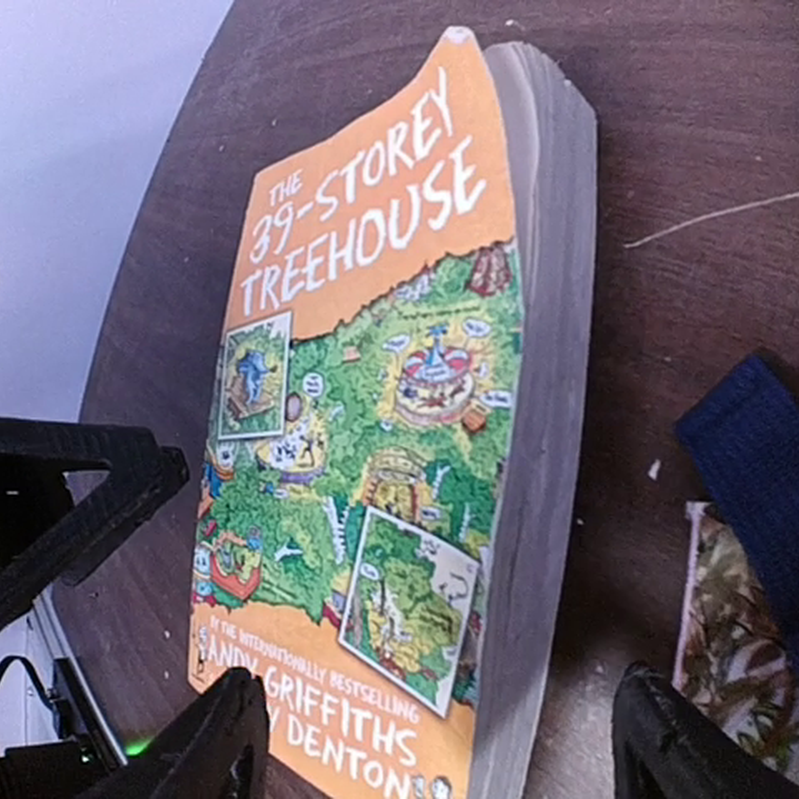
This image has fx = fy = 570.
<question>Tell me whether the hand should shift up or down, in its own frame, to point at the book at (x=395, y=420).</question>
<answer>up</answer>
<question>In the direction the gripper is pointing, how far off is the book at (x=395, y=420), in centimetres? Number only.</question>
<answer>5.6</answer>
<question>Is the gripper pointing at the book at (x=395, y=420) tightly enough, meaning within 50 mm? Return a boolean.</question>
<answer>true</answer>
